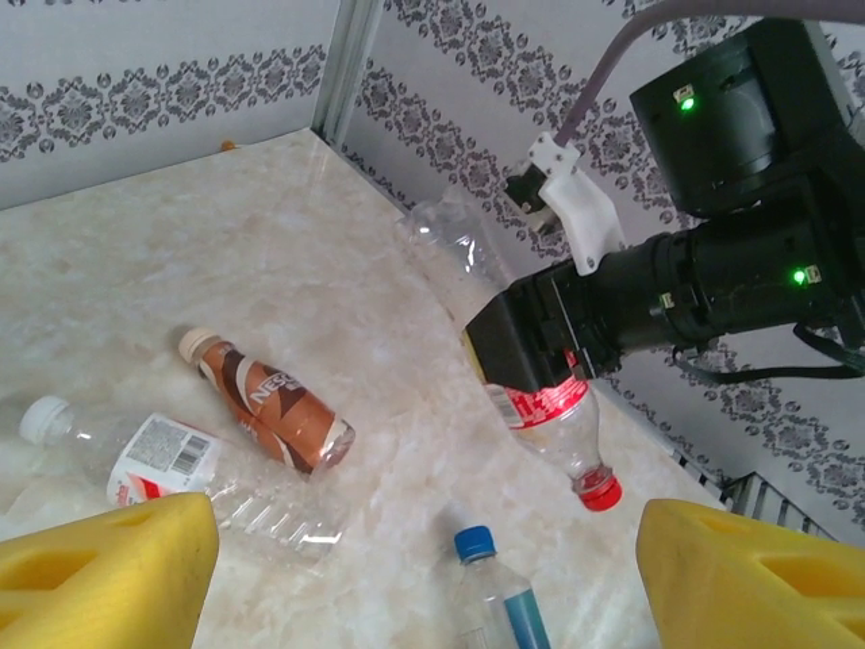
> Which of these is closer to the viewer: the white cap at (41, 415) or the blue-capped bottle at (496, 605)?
white cap
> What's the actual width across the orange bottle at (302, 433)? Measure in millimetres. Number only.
50
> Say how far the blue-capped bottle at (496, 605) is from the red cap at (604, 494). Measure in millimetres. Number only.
129
